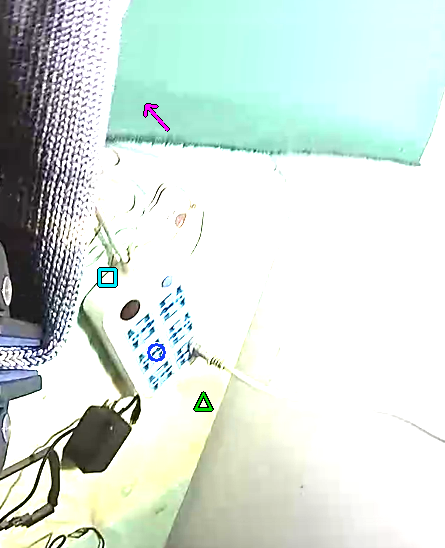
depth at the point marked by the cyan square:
44.1 centimetres
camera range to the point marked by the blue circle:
50.6 centimetres
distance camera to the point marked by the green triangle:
71.1 centimetres
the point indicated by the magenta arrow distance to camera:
23.5 centimetres
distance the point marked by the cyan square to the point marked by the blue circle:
10.3 centimetres
